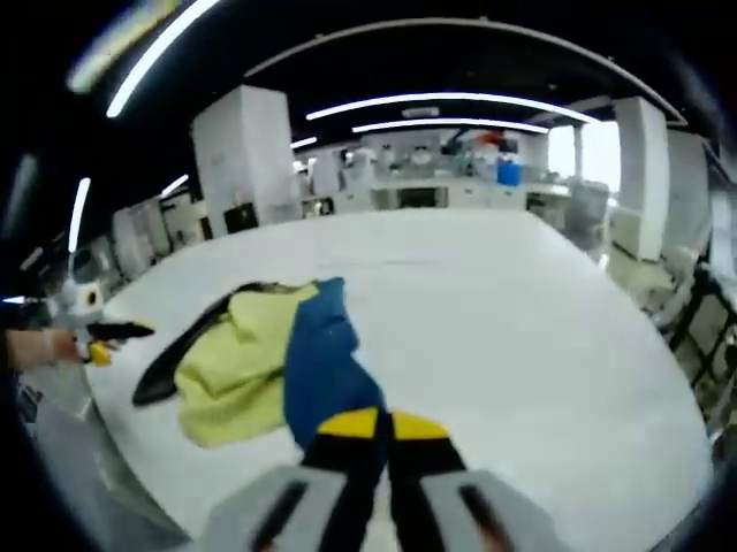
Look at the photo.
Give the 3D distance separating the point at (336, 216) and the point at (565, 222).
2.3m
What distance is the point at (561, 381) from the camera at?
0.2m
I need to know: is the point at (285, 150) over 7m from the camera?
nope
Can you tell me which is farther away, the point at (336, 216) or the point at (456, 163)?
the point at (456, 163)
Compare the depth of the point at (184, 197) and the point at (565, 222). Which is farther?
the point at (184, 197)
What is the direct line distance between the point at (184, 197) and the point at (561, 381)?
5.8m
